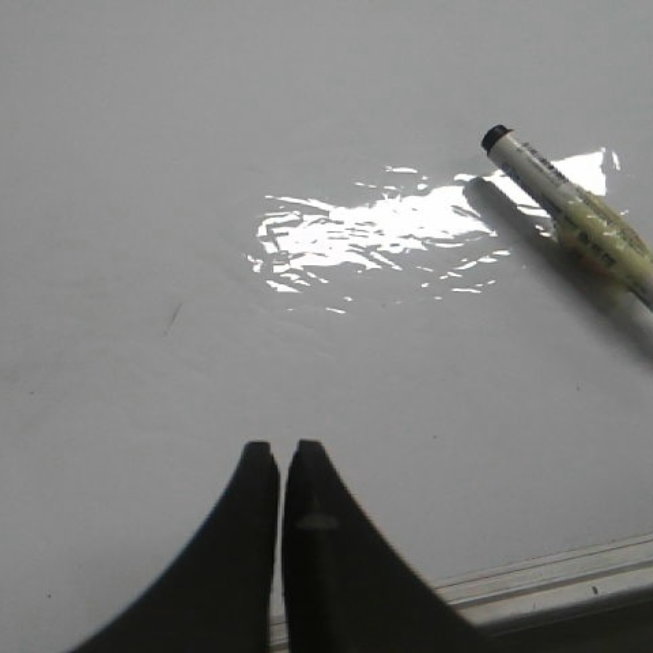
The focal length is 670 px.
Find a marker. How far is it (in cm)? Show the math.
Pixel: (591, 230)
Edges: (587, 260), (621, 216)
Apparent size = sqrt((621 - 587)**2 + (260 - 216)**2) = 56 px
True size ~ 2.2 cm
Depth = focal length * true size / apparent size = 670 * 2.2 / 56 = 26.3 cm
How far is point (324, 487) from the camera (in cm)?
9.5
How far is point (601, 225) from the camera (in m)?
0.27
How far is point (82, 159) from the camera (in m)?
0.32
